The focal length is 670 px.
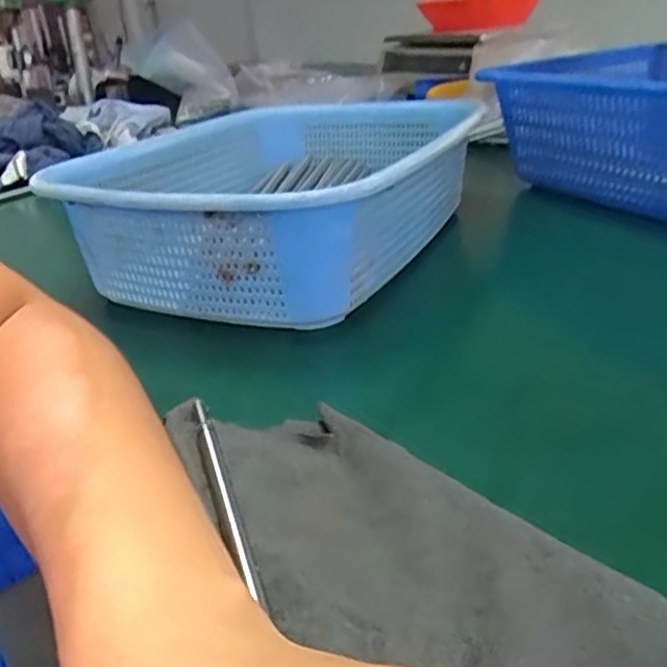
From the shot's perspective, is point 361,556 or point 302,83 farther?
point 302,83

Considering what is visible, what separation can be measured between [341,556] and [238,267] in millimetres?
193

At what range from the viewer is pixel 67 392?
23.3 cm

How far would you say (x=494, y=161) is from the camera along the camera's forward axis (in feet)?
2.598

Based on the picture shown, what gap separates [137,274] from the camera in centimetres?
41.3

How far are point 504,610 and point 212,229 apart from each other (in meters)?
0.249

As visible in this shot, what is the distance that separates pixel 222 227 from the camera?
1.194 feet

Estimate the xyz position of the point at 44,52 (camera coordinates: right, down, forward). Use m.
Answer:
(-0.540, -0.524, 1.244)

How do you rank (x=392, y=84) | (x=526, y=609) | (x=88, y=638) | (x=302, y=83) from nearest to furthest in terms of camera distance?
(x=88, y=638) → (x=526, y=609) → (x=392, y=84) → (x=302, y=83)

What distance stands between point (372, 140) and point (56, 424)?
1.498 ft

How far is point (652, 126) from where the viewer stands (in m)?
0.475

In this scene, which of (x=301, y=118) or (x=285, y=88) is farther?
(x=285, y=88)

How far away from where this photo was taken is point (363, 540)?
0.239 meters

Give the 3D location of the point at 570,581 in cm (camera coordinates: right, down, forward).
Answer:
(7.1, 7.4, 19.9)

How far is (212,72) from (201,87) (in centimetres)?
2.9

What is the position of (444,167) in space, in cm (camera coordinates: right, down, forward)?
(8.3, -12.4, 49.8)

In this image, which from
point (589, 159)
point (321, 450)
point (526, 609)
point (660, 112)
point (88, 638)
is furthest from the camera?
point (589, 159)

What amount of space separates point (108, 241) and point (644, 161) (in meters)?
0.399

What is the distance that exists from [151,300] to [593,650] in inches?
12.68

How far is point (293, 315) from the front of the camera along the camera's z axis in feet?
1.285

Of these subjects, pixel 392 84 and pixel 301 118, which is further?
pixel 392 84

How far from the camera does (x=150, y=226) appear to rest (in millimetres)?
384

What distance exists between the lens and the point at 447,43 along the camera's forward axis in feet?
3.091
